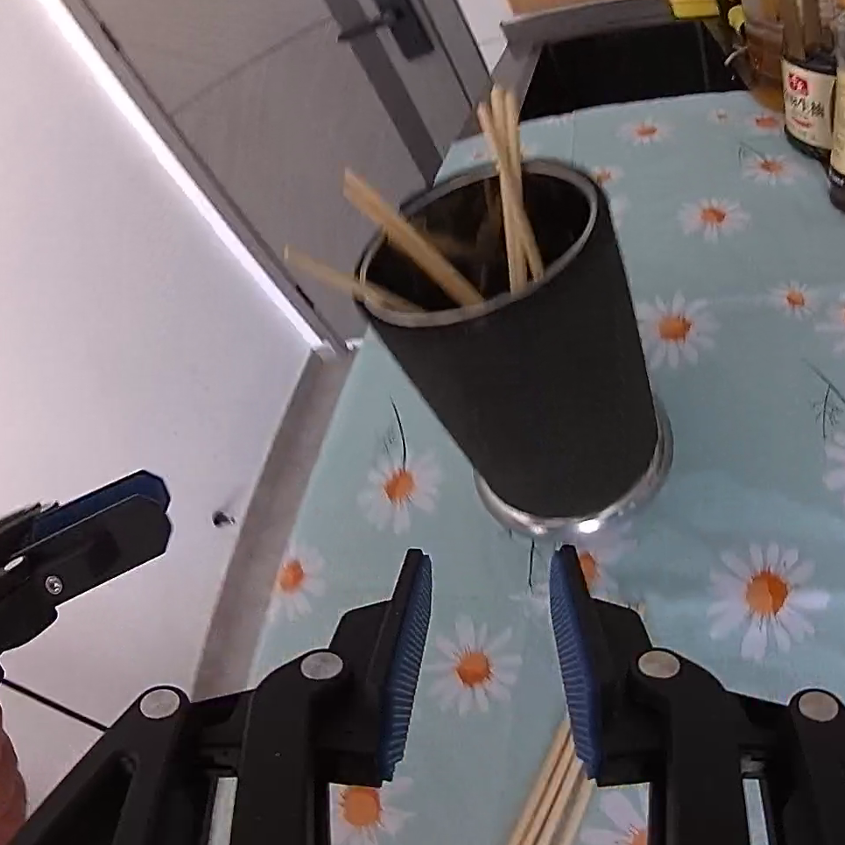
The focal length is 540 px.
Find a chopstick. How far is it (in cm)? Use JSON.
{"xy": [368, 292], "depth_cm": 19.9}
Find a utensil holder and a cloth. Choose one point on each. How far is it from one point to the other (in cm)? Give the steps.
Utensil holder: at (538, 376), depth ≈ 19.4 cm
Cloth: at (796, 553), depth ≈ 23.6 cm
Difference in the image plane ≈ 16.1 cm
Depth difference = 23.6 - 19.4 = 4.2 cm
Distance = √(difference in the image plane² + depth difference²) = √(16.1² + 4.2²) = 16.6 cm
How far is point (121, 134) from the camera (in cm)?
108.1
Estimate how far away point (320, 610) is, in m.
0.320
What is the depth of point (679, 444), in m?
0.298
